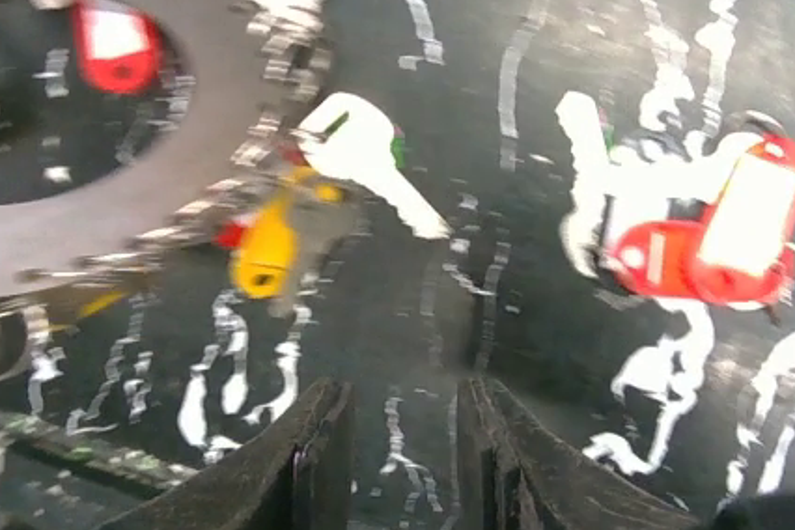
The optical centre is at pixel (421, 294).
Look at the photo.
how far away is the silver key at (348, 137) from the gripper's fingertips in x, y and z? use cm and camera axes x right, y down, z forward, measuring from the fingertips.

(-1.5, -6.6, 8.2)

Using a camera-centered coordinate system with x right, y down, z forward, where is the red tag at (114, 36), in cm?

(-9.3, -7.8, 22.1)

